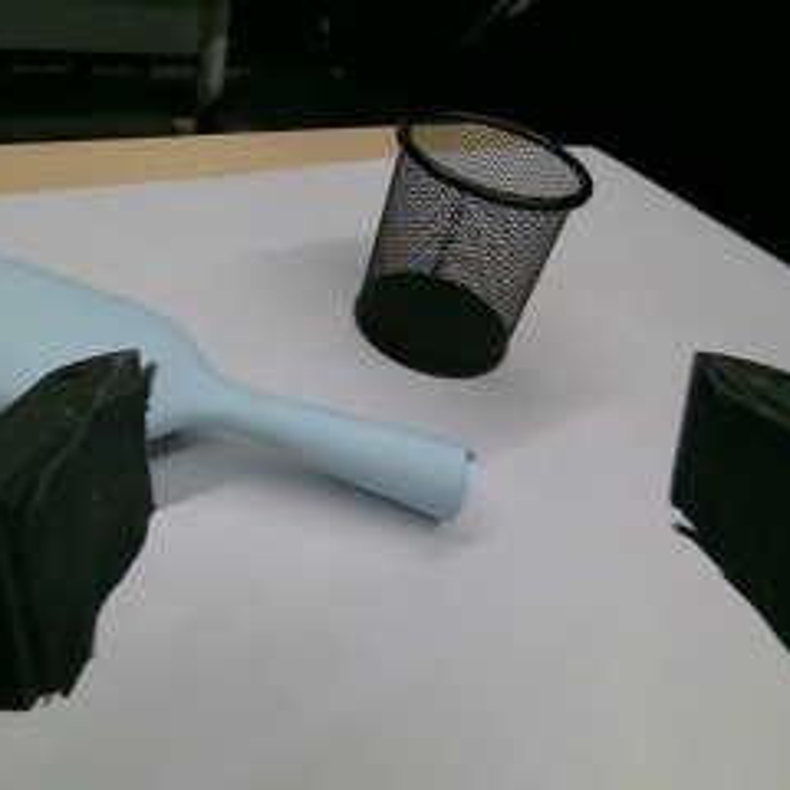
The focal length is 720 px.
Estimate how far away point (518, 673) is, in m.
0.240
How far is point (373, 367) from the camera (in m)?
0.344
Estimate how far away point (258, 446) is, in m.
0.287
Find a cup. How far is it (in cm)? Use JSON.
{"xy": [462, 228], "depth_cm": 30.0}
